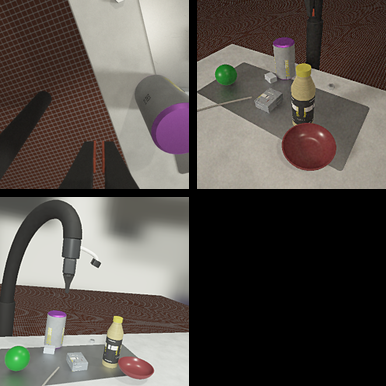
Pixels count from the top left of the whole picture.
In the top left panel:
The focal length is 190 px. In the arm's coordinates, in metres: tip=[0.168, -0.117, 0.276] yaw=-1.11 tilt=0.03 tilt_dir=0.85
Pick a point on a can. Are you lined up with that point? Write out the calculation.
Can: at (172, 116)
Going straight down, the gripper lands at: (100, 79)
Gap right in the image ~ 0.076 m
Gap up in the image ~ -0.003 m
Image right, in the arm's axes = (cos(yaw), sin(yaw)) = (cos(-1.11), sin(-1.11)) = (0.445, -0.896)
Image up, in the arm's axes = (-sin(yaw), cos(yaw)) = (0.896, 0.445)
Move = gap right * image right + gap up * image up = 0.076 * (0.445, -0.896) + (-0.003) * (0.896, 0.445) = (0.031, -0.069) m
Goal = tip + move = (0.168, -0.117) + (0.031, -0.069) = (0.199, -0.186) m
Length of the move = sqrt(0.031**2 + (-0.069)**2) = 0.076 m
Lined up (within 0.02 m)? 0.076 >= 0.02, so no
